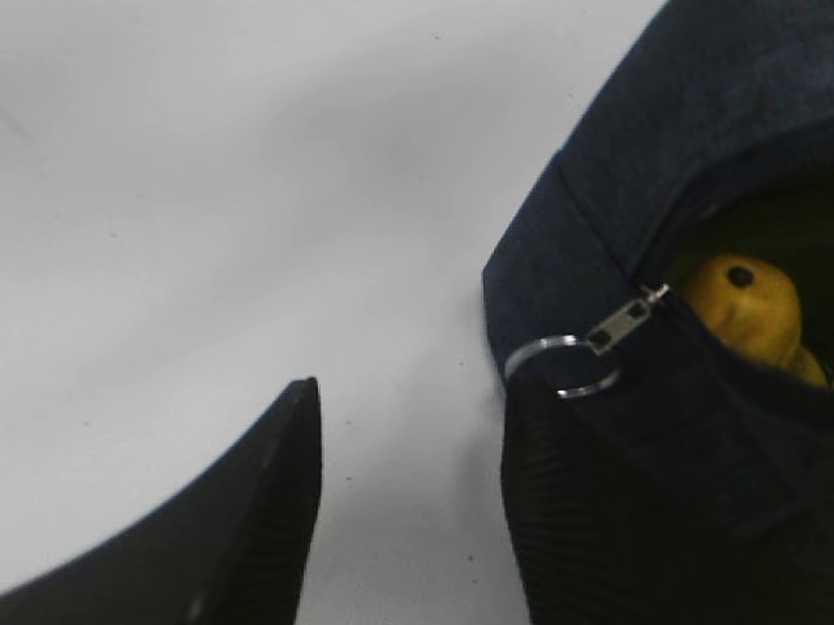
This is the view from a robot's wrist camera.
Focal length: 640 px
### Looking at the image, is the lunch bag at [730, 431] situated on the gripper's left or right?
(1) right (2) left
1

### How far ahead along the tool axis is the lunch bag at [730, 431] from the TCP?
0.3 in

